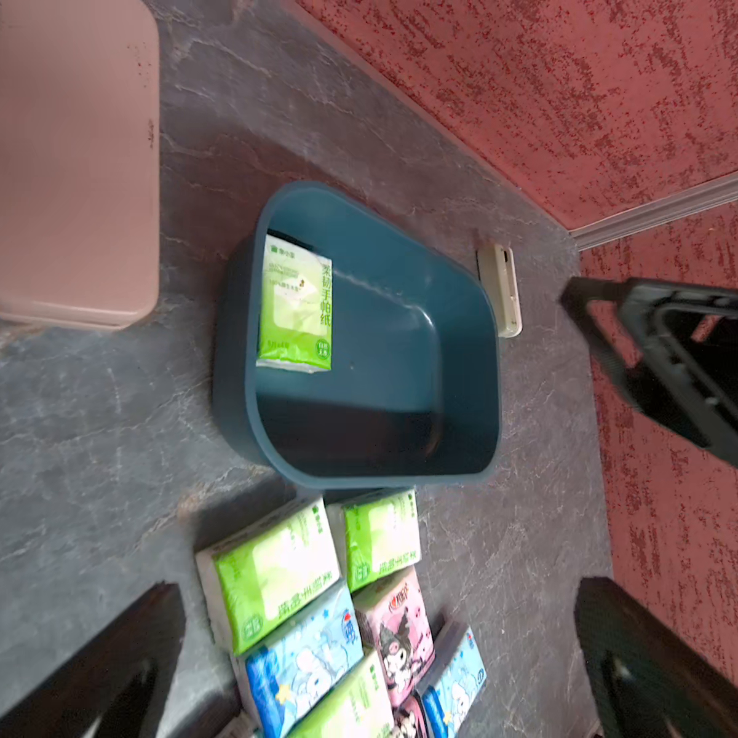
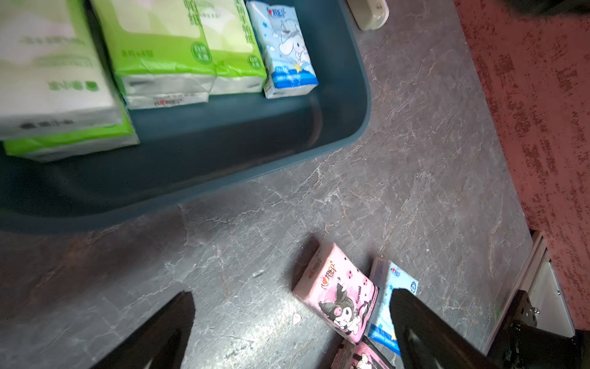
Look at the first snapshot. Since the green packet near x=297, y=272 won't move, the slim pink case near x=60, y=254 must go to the right in the image to meet it.
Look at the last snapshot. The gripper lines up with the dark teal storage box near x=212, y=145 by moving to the left.
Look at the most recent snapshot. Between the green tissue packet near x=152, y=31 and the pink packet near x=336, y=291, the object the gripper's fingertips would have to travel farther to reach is the green tissue packet.
